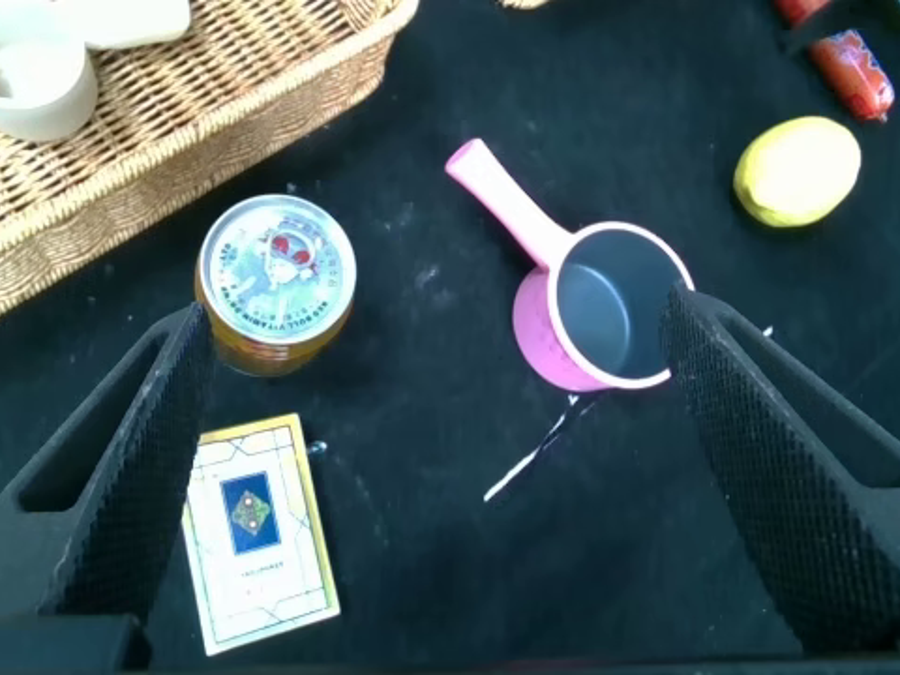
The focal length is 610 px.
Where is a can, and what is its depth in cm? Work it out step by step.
Pixel: (276, 269)
Edge pixels: (247, 199), (307, 361)
Apparent size = sqrt((307 - 247)**2 + (361 - 199)**2) = 173 px
Real size ~ 6.8 cm
Depth = focal length * real size / apparent size = 610 * 6.8 / 173 = 24.0 cm
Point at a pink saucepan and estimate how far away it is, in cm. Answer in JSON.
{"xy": [593, 293], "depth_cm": 35.9}
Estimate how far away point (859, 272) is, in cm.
42.6
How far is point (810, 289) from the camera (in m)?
0.412
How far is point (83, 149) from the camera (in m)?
0.301
